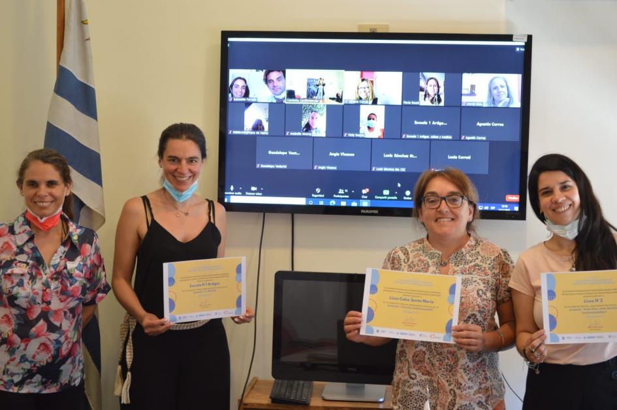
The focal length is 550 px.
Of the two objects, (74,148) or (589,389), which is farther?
(74,148)

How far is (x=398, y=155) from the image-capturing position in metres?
2.99

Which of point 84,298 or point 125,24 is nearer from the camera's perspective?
point 84,298

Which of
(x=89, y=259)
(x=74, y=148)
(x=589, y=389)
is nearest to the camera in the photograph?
(x=589, y=389)

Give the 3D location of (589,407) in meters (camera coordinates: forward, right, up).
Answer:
(1.86, 0.95, -0.68)

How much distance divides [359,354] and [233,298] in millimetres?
676

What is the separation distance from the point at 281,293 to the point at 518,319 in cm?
107

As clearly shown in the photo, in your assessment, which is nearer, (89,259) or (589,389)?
(589,389)

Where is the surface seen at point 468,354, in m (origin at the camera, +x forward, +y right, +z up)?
(1.93, 0.56, -0.52)

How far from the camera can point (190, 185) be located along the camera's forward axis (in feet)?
7.90

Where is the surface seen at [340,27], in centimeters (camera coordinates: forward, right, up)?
(308, 18, 99)

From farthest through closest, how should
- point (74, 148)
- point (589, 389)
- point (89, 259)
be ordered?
point (74, 148) → point (89, 259) → point (589, 389)

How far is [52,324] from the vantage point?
2.08 metres

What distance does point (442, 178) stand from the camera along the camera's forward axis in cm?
203

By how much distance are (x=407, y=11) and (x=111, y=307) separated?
2.37m

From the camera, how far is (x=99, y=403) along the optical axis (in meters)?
2.82

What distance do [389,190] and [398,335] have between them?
120 centimetres

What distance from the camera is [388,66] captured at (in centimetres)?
298

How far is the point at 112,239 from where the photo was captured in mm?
3170

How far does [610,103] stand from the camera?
119 inches

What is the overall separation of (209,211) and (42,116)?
4.68 ft

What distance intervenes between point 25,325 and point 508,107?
98.8 inches

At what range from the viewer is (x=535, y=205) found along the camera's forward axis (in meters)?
2.07
